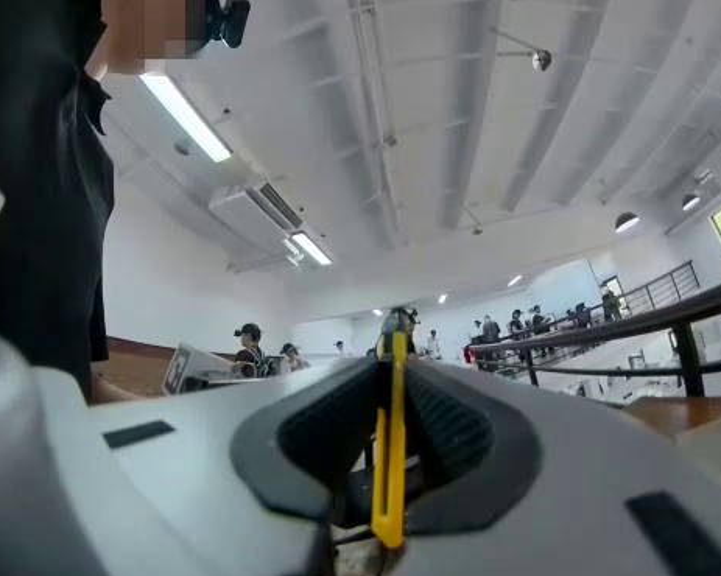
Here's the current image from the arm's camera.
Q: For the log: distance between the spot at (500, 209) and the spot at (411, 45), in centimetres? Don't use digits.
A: Three hundred eighty-one centimetres.
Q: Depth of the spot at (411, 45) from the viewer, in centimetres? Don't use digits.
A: One hundred forty-two centimetres.
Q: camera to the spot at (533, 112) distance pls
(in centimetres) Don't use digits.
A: Two hundred thirteen centimetres.
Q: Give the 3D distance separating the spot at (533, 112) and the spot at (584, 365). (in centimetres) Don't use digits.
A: Four hundred thirty-three centimetres.
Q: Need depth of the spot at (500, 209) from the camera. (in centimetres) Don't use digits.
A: Four hundred eighteen centimetres.
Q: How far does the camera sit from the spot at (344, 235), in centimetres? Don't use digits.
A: Four hundred thirty-four centimetres.
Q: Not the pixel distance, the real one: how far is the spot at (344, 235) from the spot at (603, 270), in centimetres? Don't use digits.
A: Five hundred ninety-three centimetres.
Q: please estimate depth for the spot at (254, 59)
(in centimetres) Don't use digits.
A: One hundred forty-two centimetres.
